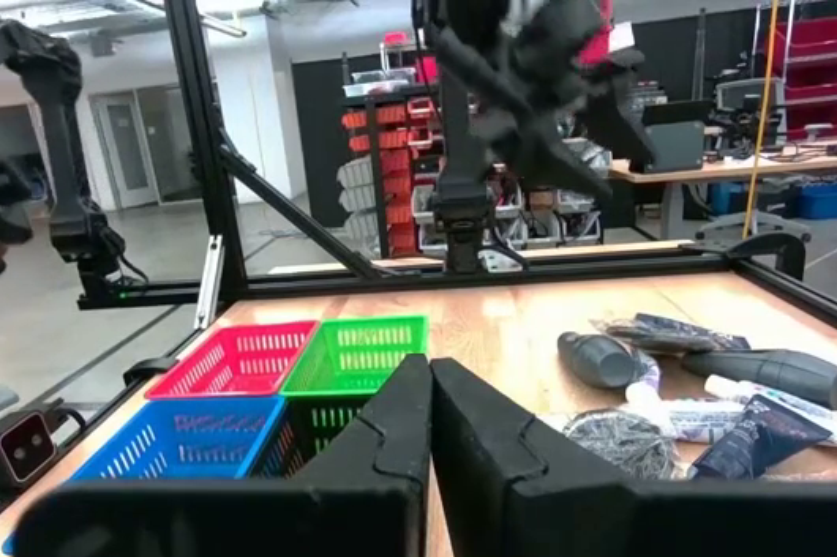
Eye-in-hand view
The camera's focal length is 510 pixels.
> Please say distance from gripper finger tip until the green tray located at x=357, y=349. No need to be exact.
About 16 inches
